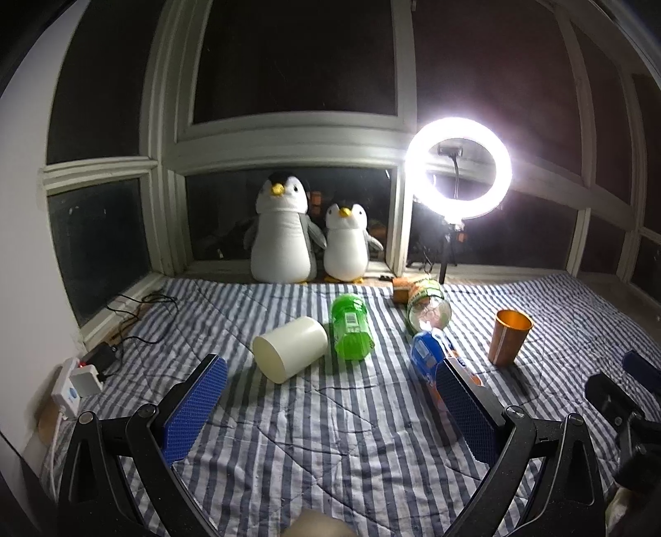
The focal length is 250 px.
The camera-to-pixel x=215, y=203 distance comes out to 738 millimeters.
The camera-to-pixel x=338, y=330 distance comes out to 417 millimeters.
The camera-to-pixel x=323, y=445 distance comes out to 262 millimeters.
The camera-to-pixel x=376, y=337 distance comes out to 470 millimeters.
